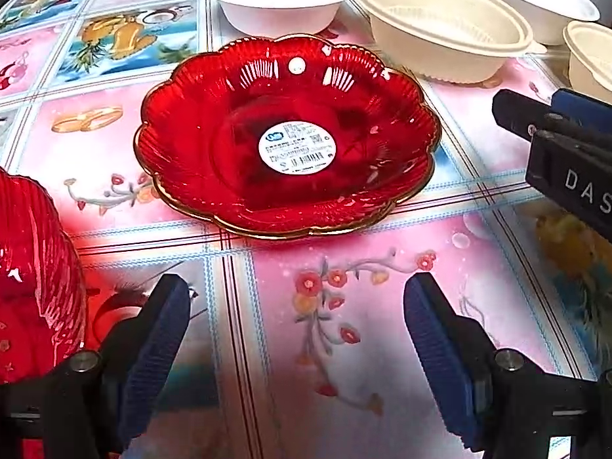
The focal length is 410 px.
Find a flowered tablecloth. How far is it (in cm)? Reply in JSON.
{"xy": [349, 269], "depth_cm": 18.3}
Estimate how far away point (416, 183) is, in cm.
18.1
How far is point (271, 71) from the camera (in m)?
0.26
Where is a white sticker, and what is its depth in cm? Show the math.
Pixel: (290, 145)
Edges: (258, 148), (336, 148)
Size in the image = 336 − 258 = 78 px
Real size ≈ 4.5 cm
Distance = focal length × real size ÷ size in the image = 410 × 4.5 ÷ 78 = 23.7 cm
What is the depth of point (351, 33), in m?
0.34
